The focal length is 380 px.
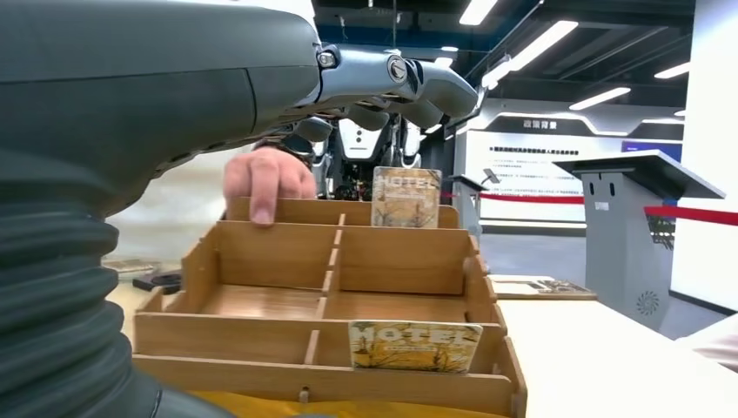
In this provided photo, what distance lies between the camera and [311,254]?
279 millimetres

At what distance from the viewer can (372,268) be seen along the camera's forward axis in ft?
0.914

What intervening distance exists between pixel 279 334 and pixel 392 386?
62 mm

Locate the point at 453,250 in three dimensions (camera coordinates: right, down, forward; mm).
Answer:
(62, 28, 275)

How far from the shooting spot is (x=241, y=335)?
0.623 feet

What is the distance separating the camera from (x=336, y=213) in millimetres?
303

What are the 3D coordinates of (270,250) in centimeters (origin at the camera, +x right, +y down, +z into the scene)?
(-7.2, 2.8, 27.9)

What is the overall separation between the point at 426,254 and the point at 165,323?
0.170m

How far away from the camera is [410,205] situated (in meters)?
0.295

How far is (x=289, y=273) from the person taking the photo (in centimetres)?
28.1

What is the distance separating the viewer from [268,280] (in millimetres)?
283

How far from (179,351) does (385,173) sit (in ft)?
0.592

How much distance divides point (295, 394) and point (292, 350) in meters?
0.025

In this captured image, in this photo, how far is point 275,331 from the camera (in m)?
0.189

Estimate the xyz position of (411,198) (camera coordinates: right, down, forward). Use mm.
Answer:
(33, -10, 294)

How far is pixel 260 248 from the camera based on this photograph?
10.98 inches
